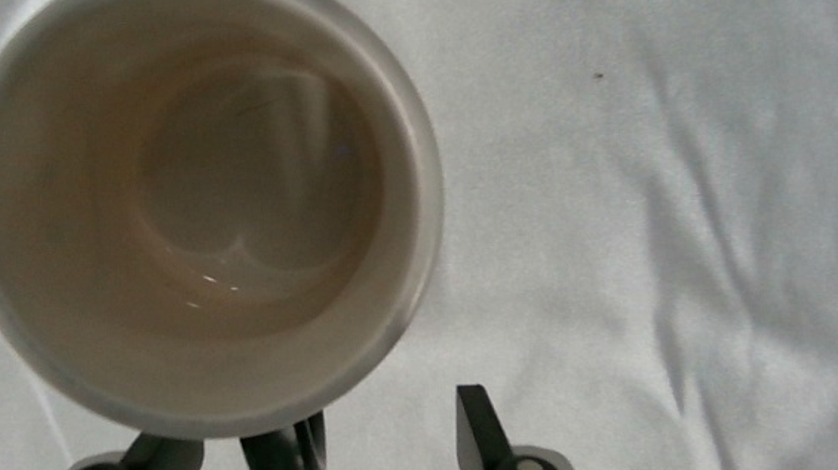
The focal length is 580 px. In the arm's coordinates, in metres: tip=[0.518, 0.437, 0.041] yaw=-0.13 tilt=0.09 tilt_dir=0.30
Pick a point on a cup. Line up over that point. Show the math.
Cup: pixel (200, 175)
Spot straight below the gripper: (329, 405)
Offset right in the image ≈ -0.041 m
Offset up in the image ≈ 0.065 m
Image right, in the arm's axes = (cos(yaw), sin(yaw)) = (cos(-0.13), sin(-0.13)) = (0.992, -0.130)
Image up, in the arm's axes = (-sin(yaw), cos(yaw)) = (0.130, 0.992)
Move = offset right · image right + offset up · image up = -0.041 · (0.992, -0.130) + 0.065 · (0.130, 0.992) = (-0.032, 0.070) m
Goal = tip + move = (0.518, 0.437) + (-0.032, 0.070) = (0.486, 0.507) m
Distance to move = √((-0.032)² + 0.070²) = 0.077 m
Already lined up (within 0.02 m)? 0.077 ≥ 0.02, so no
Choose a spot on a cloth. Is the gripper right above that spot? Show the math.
Cloth: pixel (605, 12)
Spot straight below the gripper: (329, 405)
Offset right in the image ≈ 0.100 m
Offset up in the image ≈ 0.121 m
Image right, in the arm's axes = (cos(yaw), sin(yaw)) = (cos(-0.13), sin(-0.13)) = (0.992, -0.130)
Image up, in the arm's axes = (-sin(yaw), cos(yaw)) = (0.130, 0.992)
Move = offset right · image right + offset up · image up = 0.100 · (0.992, -0.130) + 0.121 · (0.130, 0.992) = (0.115, 0.107) m
Goal = tip + move = (0.518, 0.437) + (0.115, 0.107) = (0.633, 0.544) m
Distance to move = √(0.115² + 0.107²) = 0.157 m
Lined up (within 0.02 m)? 0.157 ≥ 0.02, so no
